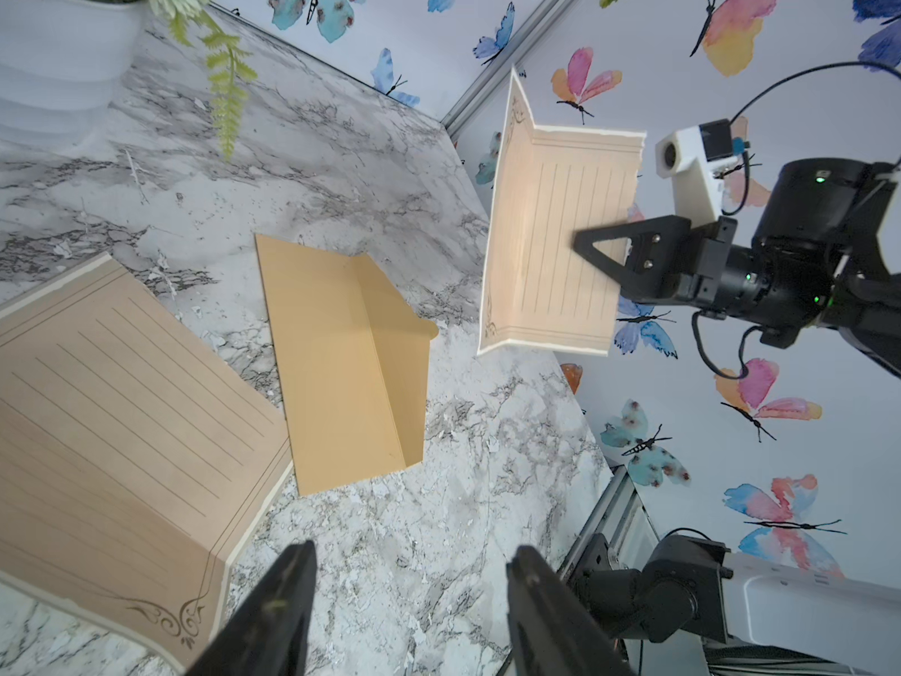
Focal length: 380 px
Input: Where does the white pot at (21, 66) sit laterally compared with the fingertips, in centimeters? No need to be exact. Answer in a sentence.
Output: The side offset from the fingertips to the white pot at (21, 66) works out to 20 cm to the left.
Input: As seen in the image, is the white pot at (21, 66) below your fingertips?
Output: No.
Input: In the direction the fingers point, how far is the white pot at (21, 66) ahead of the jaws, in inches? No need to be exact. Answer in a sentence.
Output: Along the tool axis, the white pot at (21, 66) sits beyond the tool tip by 7 in.
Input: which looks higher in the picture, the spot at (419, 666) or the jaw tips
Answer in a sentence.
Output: The jaw tips are higher in the picture.
